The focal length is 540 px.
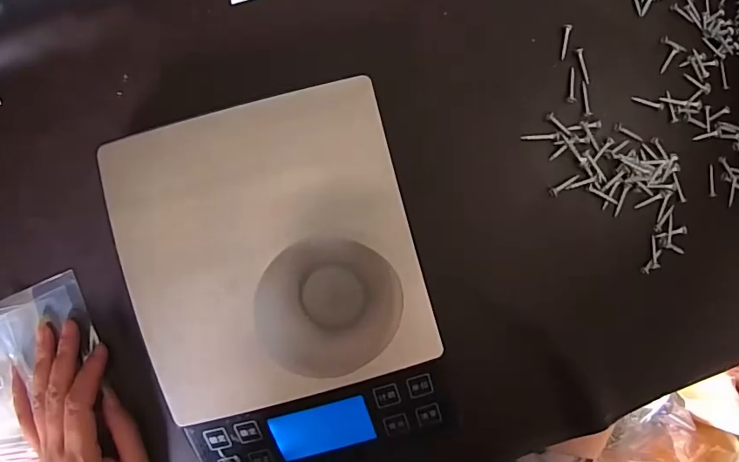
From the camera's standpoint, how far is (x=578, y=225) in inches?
12.92

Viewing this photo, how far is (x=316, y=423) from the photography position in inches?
11.91

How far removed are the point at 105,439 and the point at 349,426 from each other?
15.3cm

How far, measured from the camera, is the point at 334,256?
27.6cm

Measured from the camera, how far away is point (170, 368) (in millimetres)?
273

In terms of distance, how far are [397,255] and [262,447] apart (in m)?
0.143

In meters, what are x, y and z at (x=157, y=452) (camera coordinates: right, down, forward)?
(-0.142, 0.143, 0.308)

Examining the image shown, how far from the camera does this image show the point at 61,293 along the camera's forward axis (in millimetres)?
301

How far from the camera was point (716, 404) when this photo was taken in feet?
1.715

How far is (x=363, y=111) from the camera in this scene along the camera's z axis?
0.916 ft

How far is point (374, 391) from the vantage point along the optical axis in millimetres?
301

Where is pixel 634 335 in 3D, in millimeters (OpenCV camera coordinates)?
(180, 77, 335)

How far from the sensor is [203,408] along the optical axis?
277mm

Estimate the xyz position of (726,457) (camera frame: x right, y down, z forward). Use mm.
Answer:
(417, 294, 507)
